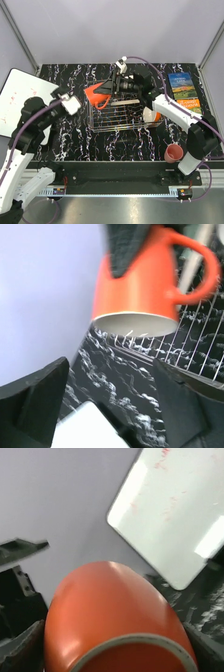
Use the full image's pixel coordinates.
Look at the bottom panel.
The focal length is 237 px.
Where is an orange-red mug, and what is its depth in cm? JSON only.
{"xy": [116, 646], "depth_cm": 8.6}
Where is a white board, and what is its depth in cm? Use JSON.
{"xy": [195, 508], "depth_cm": 48.2}
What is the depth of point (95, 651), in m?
0.085
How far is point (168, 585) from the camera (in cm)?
63.6
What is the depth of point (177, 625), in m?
0.104
